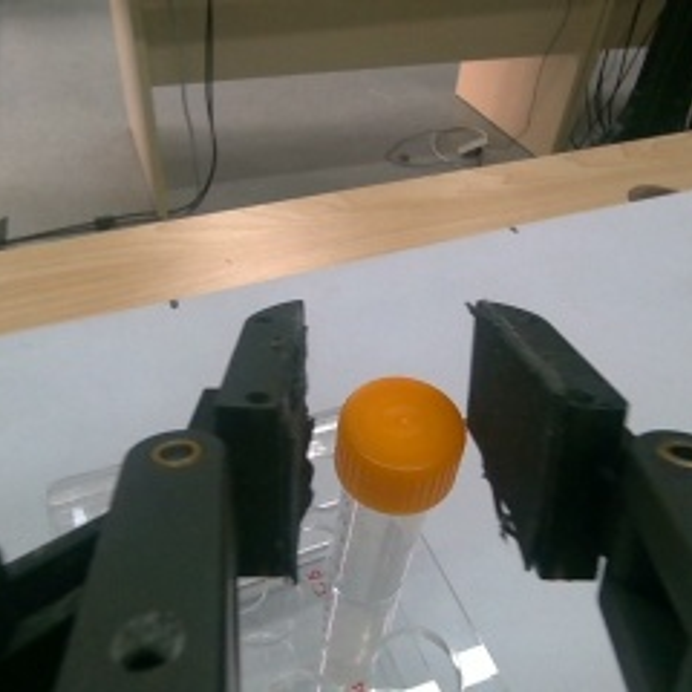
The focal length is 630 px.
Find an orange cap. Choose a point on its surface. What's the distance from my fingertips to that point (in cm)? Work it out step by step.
Where the fingertips would meet: pixel (380, 356), depth ≈ 11.2 cm
Orange cap: pixel (399, 442), depth ≈ 9.3 cm
Forward = object depth − fingertip depth = 9.3 − 11.2 = -1.9 cm
Right of the fingertips ≈ 0.1 cm
Down from the fingertips ≈ 1.2 cm
Straight-line distance = √(forward² + right² + down²) = √((-1.9)² + 0.1² + 1.2²) = 2.2 cm
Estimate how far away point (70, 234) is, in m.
1.53
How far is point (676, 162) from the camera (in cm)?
48.1
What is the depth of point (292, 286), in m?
0.32
